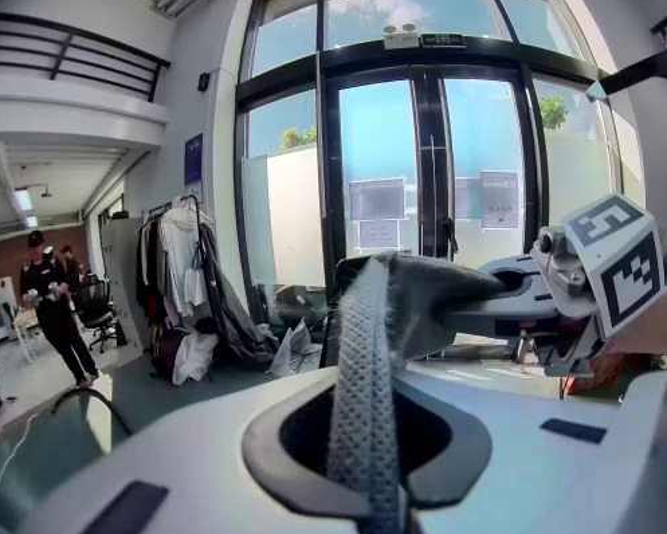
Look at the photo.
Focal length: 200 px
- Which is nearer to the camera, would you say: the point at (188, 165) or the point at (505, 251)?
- I'd say the point at (505, 251).
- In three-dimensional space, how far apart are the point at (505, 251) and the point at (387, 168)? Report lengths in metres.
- It's about 1.12 m.
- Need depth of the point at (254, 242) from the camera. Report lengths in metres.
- 2.03 m or so.
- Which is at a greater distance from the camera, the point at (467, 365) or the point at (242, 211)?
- I'd go with the point at (242, 211).
